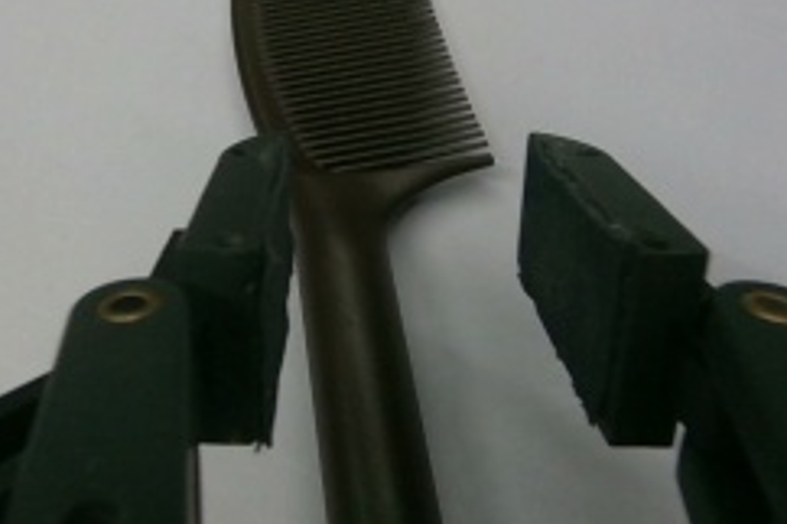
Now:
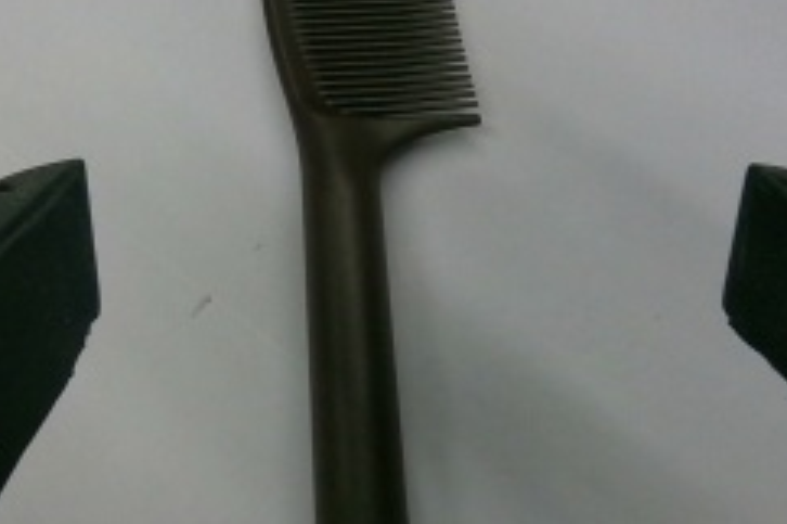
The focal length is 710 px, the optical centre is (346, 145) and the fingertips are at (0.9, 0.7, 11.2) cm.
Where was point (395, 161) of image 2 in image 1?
[400, 218]
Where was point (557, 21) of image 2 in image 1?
[563, 45]
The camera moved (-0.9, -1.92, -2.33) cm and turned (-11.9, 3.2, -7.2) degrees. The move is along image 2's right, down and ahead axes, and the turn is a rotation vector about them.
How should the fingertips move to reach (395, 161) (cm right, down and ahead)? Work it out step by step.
Same point in image 1: (400, 218)
Lens distortion: small
With the camera's turn undone = (400, 218) rotated by (11.9, -3.2, 7.2) degrees = (360, 74)
Shift in y = 74 − 161 = -87 px
Pixels from centre = 74 − 145 = -71 px
Depth = (focal length × move down − pixels from centre × move ahead) / shift = (710 × (-1.92) − (-71) × (-2.33)) / (-87) = (-1363.2 − 165.43) / (-87) = -1528.63 / (-87) = 17.6 cm
Right of the camera = (x − centre x) × depth / focal length = (395 − 346) × 17.6 / 710 = 1.2 cm
Down from the camera = (y − centre y) × depth / focal length = (161 − 145) × 17.6 / 710 = 0.4 cm
Offset = (right, down, depth) − fingertips = (1.2, 0.4, 17.6) − (0.9, 0.7, 11.2) = (0.3, -0.3, 6.4) cm
Between the fingers? no
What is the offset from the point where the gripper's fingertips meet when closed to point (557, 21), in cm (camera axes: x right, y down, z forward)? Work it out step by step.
Same point in image 1: (563, 45)
Lens distortion: small
With the camera's turn undone = (563, 45) rotated by (11.9, -3.2, 7.2) degrees = (550, -82)
Shift in y = -82 − 21 = -103 px
Pixels from centre = -82 − 145 = -227 px
Depth = (focal length × move down − pixels from centre × move ahead) / shift = (710 × (-1.92) − (-227) × (-2.33)) / (-103) = (-1363.2 − 528.91) / (-103) = -1892.11 / (-103) = 18.4 cm
Right of the camera = (x − centre x) × depth / focal length = (557 − 346) × 18.4 / 710 = 5.5 cm
Down from the camera = (y − centre y) × depth / focal length = (21 − 145) × 18.4 / 710 = -3.2 cm
Offset = (right, down, depth) − fingertips = (5.5, -3.2, 18.4) − (0.9, 0.7, 11.2) = (4.6, -3.9, 7.2) cm
Between the fingers? no
